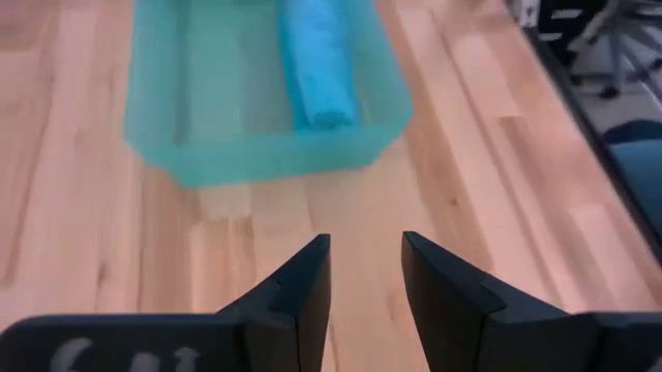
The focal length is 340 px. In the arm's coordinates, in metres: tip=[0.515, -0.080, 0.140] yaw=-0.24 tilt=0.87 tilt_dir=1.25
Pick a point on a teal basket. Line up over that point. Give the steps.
Teal basket: pixel (259, 160)
Where the gripper would land: (329, 316)
Offset right in the picture ≈ -0.055 m
Offset up in the picture ≈ 0.099 m
Picture right, in the arm's axes = (cos(yaw), sin(yaw)) = (cos(-0.24), sin(-0.24)) = (0.971, -0.238)
Picture up, in the arm's axes = (-sin(yaw), cos(yaw)) = (0.238, 0.971)
Move = offset right × picture right + offset up × picture up = -0.055 × (0.971, -0.238) + 0.099 × (0.238, 0.971) = (-0.030, 0.109) m
New position = tip + move = (0.515, -0.080) + (-0.030, 0.109) = (0.485, 0.029) m
Length of the move = √((-0.030)² + 0.109²) = 0.113 m
Lined up already (within 0.02 m)? 0.113 ≥ 0.02, so no
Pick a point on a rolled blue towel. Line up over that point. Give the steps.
Rolled blue towel: pixel (314, 62)
Where the gripper would land: (329, 316)
Offset right in the picture ≈ -0.019 m
Offset up in the picture ≈ 0.190 m
Picture right, in the arm's axes = (cos(yaw), sin(yaw)) = (cos(-0.24), sin(-0.24)) = (0.971, -0.238)
Picture up, in the arm's axes = (-sin(yaw), cos(yaw)) = (0.238, 0.971)
Move = offset right × picture right + offset up × picture up = -0.019 × (0.971, -0.238) + 0.190 × (0.238, 0.971) = (0.027, 0.189) m
New position = tip + move = (0.515, -0.080) + (0.027, 0.189) = (0.542, 0.109) m
Length of the move = √(0.027² + 0.189²) = 0.191 m
Lined up already (within 0.02 m)? 0.191 ≥ 0.02, so no
